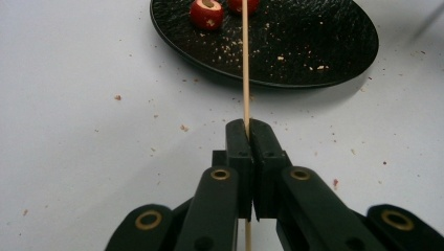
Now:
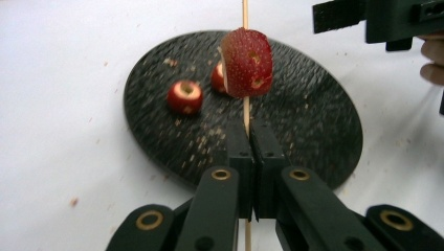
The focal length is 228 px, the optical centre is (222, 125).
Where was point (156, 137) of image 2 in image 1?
[185, 42]
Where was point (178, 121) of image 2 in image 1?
[202, 35]
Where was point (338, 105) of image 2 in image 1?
[353, 18]
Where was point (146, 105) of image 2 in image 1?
[171, 20]
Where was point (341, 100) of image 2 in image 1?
[356, 14]
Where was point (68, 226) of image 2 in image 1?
[117, 114]
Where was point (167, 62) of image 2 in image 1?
out of view
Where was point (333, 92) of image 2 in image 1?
[347, 9]
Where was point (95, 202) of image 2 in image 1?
[137, 97]
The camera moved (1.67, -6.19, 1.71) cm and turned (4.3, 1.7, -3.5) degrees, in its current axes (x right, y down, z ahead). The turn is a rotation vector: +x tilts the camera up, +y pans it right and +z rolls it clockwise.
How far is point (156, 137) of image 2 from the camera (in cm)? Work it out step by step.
In image 1: (185, 42)
Lens distortion: small
Corrected for the turn = (185, 42) rotated by (-4.3, -1.7, 3.5) degrees = (184, 58)
Parallax in y = 58 - 137 = -79 px
Pixels from centre = 58 - 125 = -67 px
Depth = (focal length * move down - pixels from centre * move ahead) / parallax = (228 * (-6.19) - (-67) * 1.71) / (-79) = (-1411.32 - (-114.57)) / (-79) = -1296.75 / (-79) = 16.4 cm
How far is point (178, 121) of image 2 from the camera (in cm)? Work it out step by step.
In image 1: (202, 35)
Lens distortion: small
Corrected for the turn = (202, 35) rotated by (-4.3, -1.7, 3.5) degrees = (201, 53)
Parallax in y = 53 - 121 = -68 px
Pixels from centre = 53 - 125 = -72 px
Depth = (focal length * move down - pixels from centre * move ahead) / parallax = (228 * (-6.19) - (-72) * 1.71) / (-68) = (-1411.32 - (-123.12)) / (-68) = -1288.2 / (-68) = 18.9 cm
